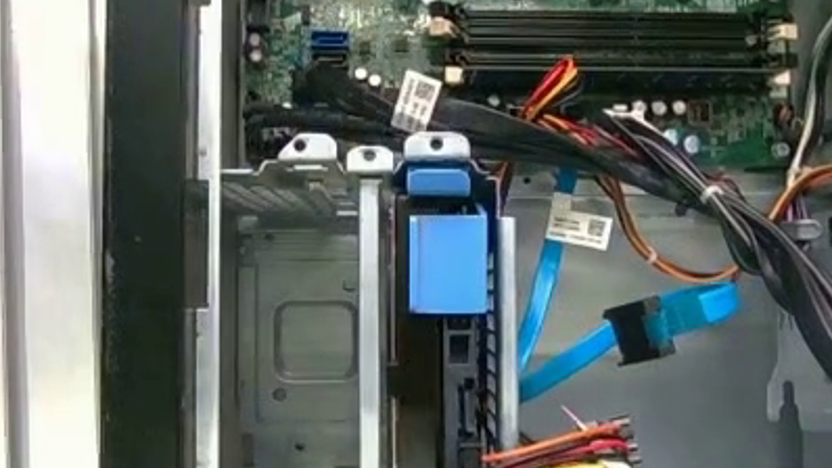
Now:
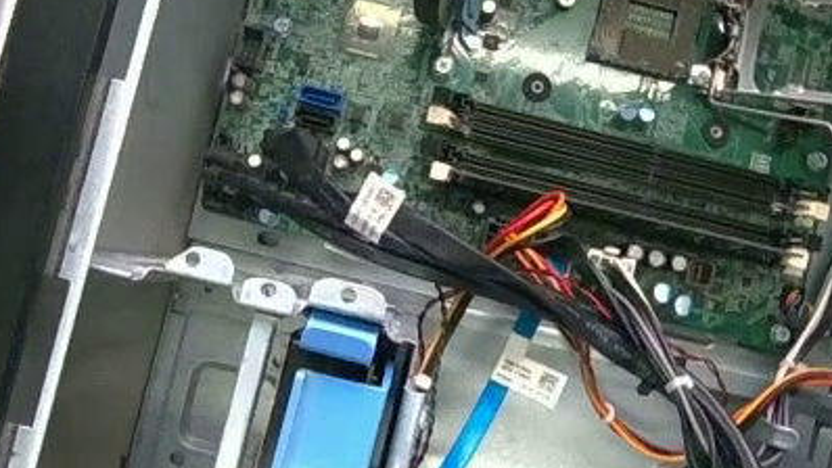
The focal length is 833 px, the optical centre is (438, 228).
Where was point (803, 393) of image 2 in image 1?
[814, 191]
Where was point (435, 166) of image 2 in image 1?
[448, 70]
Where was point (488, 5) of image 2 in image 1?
out of view
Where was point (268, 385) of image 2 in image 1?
[385, 241]
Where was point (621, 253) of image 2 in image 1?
[629, 108]
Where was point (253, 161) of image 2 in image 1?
[287, 105]
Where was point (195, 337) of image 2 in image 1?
[268, 284]
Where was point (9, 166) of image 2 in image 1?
[137, 93]
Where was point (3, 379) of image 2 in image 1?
[176, 270]
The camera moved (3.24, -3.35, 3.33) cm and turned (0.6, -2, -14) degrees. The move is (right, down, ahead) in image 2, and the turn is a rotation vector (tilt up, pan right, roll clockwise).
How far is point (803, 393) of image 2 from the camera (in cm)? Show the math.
Same point in image 1: (814, 191)
Lens distortion: small
Corrected for the turn = (814, 191) rotated by (-0.6, 2, 14) degrees = (846, 296)
Shift in y = 296 − 393 = -97 px
Pixels from centre = 296 − 228 = 68 px
Depth = (focal length × move down − pixels from centre × move ahead) / shift = (833 × (-3.35) − 68 × 3.33) / (-97) = (-2790.55 − 226.44) / (-97) = -3016.99 / (-97) = 31.1 cm
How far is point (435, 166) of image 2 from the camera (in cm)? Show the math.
Same point in image 1: (448, 70)
Lens distortion: small
Corrected for the turn = (448, 70) rotated by (-0.6, 2, 14) degrees = (514, 89)
Shift in x = 514 − 435 = 79 px
Pixels from centre = 514 − 438 = 76 px
Depth = (focal length × move right − pixels from centre × move ahead) / shift = (833 × 3.24 − 76 × 3.33) / 79 = (2698.92 − 253.08) / 79 = 2445.84 / 79 = 31.0 cm
